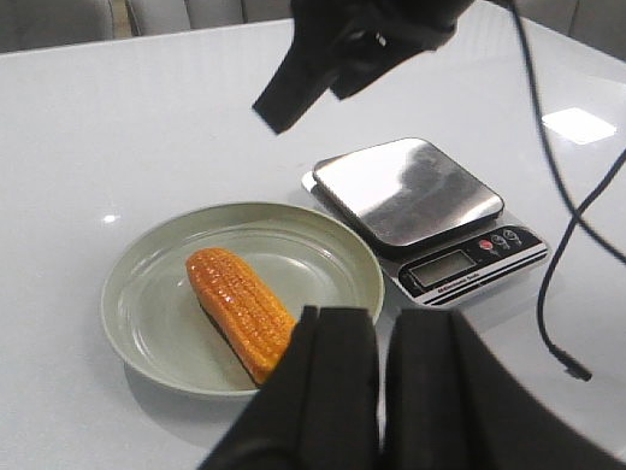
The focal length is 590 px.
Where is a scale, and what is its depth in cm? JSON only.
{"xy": [440, 233], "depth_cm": 48.6}
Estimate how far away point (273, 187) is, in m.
0.581
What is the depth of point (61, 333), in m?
0.413
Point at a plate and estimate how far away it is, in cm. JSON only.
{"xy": [312, 259], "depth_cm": 48.7}
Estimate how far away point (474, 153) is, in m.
0.672
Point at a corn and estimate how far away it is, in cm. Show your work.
Pixel: (255, 323)
Edge pixels: (218, 325), (269, 289)
Apparent span = sqrt((269 - 218)^2 + (325 - 289)^2) = 62 px
Actual span: about 4.0 cm
Depth = focal length * actual span / apparent span = 590 * 4.0 / 62 = 38.1 cm
